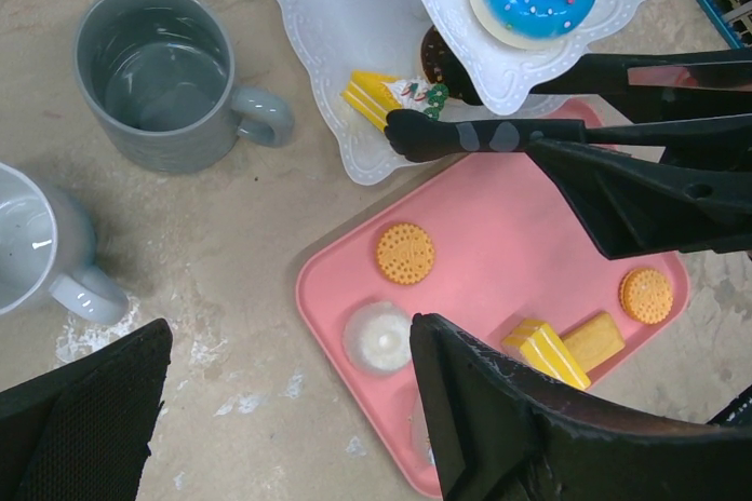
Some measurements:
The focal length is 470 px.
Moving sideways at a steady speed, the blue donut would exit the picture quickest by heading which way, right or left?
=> right
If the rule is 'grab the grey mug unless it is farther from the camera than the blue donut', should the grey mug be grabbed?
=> no
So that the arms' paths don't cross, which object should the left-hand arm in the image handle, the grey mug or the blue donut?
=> the grey mug
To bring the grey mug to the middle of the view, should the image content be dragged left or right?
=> right
